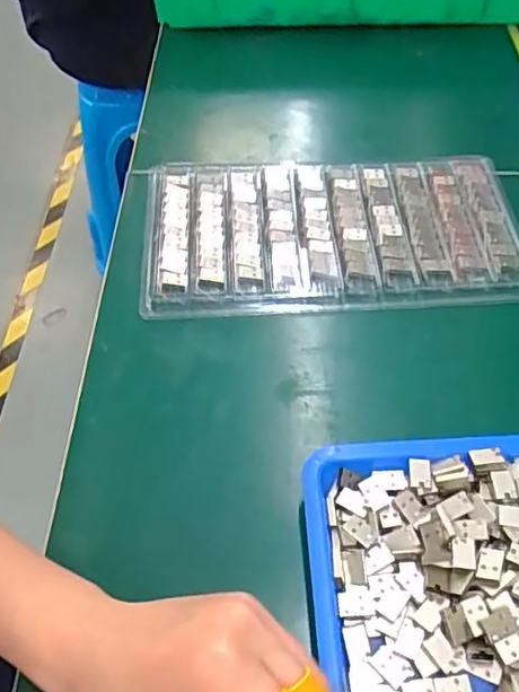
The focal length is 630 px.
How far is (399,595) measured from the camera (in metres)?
0.318

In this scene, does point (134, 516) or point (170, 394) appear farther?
point (170, 394)

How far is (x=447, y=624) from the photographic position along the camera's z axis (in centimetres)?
30.6

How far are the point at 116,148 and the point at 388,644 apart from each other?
4.333ft

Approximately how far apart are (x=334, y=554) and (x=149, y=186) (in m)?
0.362

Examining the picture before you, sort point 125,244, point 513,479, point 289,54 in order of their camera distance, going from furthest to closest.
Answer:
point 289,54 → point 125,244 → point 513,479

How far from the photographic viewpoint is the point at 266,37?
75.6cm

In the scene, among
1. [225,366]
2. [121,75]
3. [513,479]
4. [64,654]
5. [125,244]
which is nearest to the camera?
[64,654]

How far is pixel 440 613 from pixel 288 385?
176mm

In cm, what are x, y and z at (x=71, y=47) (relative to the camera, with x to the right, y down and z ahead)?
(-33.0, -52.2, 117.7)

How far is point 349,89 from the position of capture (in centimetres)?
70.4

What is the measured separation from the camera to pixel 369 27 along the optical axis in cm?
73.7

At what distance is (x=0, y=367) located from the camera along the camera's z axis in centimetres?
144.6

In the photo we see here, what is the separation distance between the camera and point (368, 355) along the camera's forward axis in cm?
44.4

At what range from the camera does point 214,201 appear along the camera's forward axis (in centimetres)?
54.1

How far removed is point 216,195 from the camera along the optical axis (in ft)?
1.782

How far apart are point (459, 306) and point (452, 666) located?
0.845ft

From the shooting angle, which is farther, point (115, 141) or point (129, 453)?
point (115, 141)

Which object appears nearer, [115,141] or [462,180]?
[462,180]

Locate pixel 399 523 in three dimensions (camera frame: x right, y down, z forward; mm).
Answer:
(79, 100, 345)

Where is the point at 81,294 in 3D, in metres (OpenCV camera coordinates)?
(-0.492, -0.140, 1.793)

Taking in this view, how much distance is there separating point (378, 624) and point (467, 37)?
2.191 ft

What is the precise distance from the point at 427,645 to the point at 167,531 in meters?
0.158
